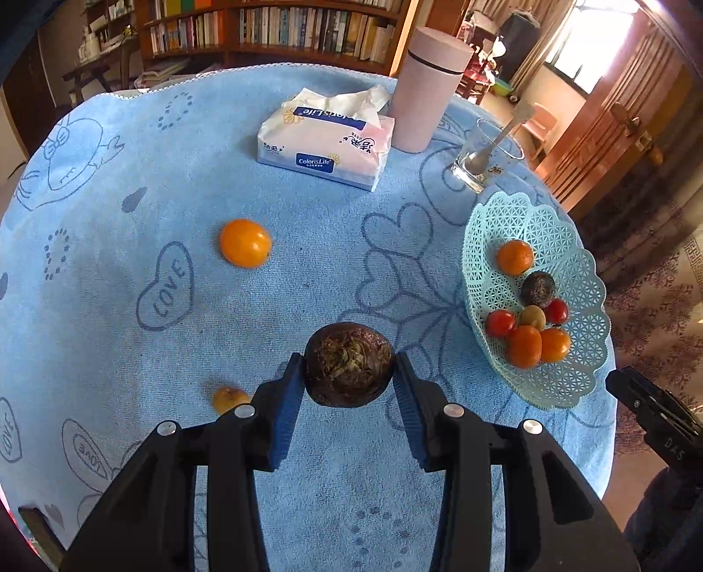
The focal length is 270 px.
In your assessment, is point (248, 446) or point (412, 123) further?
point (412, 123)

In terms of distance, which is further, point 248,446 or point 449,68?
point 449,68

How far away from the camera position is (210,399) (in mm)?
170

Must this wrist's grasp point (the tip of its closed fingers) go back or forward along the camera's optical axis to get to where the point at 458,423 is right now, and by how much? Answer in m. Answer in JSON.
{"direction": "back", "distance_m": 0.066}

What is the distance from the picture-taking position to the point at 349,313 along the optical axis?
8.41 inches

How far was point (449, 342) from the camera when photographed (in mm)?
217

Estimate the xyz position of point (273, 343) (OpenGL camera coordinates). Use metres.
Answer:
(-0.056, -0.040, -0.195)

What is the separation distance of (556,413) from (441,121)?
420 mm

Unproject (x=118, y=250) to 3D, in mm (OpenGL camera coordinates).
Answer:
(-226, 40, -191)

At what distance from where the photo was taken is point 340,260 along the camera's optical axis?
22.9 cm

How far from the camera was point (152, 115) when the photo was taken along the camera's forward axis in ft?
0.829

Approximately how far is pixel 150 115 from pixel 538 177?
0.616 metres

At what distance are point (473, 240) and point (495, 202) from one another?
48 millimetres

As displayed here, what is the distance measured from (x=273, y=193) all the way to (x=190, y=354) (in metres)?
0.162

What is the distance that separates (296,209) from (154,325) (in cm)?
16.3

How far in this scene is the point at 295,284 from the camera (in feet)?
0.706

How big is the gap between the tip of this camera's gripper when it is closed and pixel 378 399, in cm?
8.1

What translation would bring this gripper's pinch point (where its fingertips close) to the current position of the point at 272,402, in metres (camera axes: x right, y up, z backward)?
(-0.024, 0.000, 0.053)

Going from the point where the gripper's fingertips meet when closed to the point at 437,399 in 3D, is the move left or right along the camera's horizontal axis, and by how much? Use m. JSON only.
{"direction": "right", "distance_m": 0.029}

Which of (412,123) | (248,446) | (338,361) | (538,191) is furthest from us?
(538,191)

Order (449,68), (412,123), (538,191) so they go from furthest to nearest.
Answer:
(538,191)
(412,123)
(449,68)

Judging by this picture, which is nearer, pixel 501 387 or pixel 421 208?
pixel 501 387

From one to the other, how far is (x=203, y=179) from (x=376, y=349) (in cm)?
24.8

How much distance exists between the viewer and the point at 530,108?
23.1cm

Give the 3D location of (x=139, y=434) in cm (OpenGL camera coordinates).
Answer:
(-16.7, -11.4, -14.3)

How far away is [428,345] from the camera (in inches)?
8.42

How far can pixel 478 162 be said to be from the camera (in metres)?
0.267
